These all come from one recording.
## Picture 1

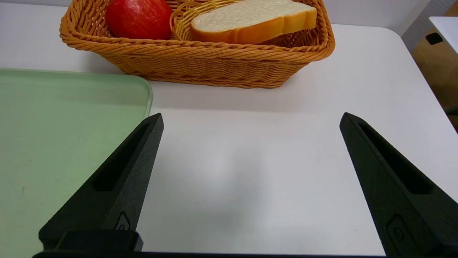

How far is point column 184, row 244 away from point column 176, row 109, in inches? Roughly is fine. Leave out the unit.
6
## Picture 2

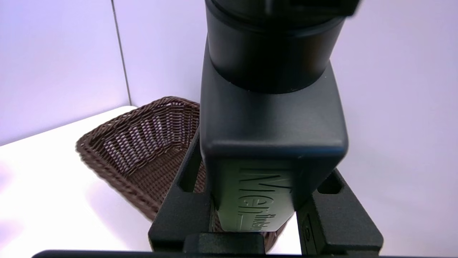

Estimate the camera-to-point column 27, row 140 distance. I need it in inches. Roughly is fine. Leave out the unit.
20
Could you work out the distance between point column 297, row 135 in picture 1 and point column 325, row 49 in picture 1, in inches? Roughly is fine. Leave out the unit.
4
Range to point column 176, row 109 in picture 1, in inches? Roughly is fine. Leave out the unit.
12
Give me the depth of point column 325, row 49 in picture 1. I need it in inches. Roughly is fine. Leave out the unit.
10
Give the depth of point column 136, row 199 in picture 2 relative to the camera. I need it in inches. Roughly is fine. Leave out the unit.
10
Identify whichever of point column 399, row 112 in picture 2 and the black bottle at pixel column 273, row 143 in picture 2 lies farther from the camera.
point column 399, row 112 in picture 2
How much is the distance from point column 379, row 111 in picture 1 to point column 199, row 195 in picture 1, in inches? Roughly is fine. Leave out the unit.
11
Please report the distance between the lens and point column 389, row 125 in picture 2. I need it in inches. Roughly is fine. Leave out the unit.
10
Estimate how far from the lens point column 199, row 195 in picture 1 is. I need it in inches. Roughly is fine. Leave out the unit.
10
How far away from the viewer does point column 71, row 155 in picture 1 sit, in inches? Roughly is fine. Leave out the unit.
10
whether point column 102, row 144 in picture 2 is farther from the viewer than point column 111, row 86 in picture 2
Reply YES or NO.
NO.
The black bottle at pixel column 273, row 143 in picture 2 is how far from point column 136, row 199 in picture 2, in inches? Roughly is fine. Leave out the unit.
10
